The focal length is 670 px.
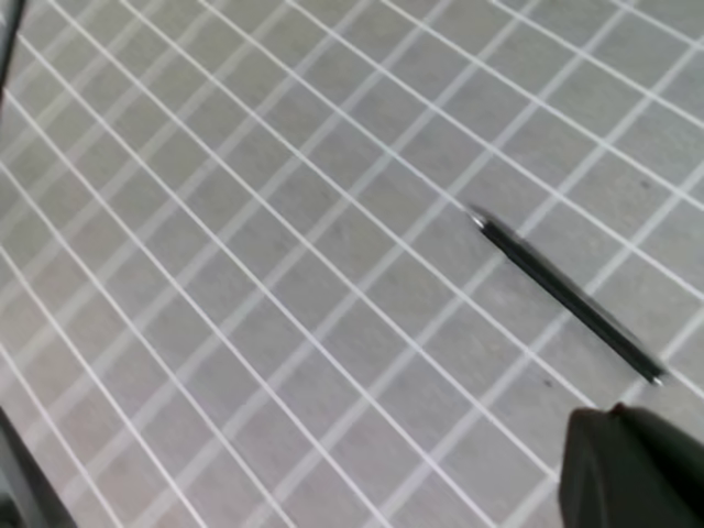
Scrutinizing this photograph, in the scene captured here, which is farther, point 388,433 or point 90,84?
point 90,84

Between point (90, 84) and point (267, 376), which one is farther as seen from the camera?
point (90, 84)

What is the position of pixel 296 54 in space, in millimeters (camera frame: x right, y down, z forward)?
(-31, -161, 472)

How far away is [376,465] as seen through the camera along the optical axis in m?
0.359

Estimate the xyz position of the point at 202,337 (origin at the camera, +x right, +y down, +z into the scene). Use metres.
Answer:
(-0.085, 0.033, 0.411)

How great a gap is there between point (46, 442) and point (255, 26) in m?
0.317

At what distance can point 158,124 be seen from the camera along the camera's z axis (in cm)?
47.9

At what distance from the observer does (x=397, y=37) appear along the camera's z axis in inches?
17.91

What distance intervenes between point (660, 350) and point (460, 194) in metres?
0.139

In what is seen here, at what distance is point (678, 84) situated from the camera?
0.392m

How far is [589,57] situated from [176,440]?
33.8 cm

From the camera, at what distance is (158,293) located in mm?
430

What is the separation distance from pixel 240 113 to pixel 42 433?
0.801 feet

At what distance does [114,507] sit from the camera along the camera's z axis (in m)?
0.387

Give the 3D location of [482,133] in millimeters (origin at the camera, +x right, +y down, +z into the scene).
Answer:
(87, -92, 413)

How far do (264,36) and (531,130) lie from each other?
20.6 cm

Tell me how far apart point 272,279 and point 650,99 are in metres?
0.247

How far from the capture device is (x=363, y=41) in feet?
1.513

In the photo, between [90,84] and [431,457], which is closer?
[431,457]

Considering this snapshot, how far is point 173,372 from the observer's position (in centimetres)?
40.8

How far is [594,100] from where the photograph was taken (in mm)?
402
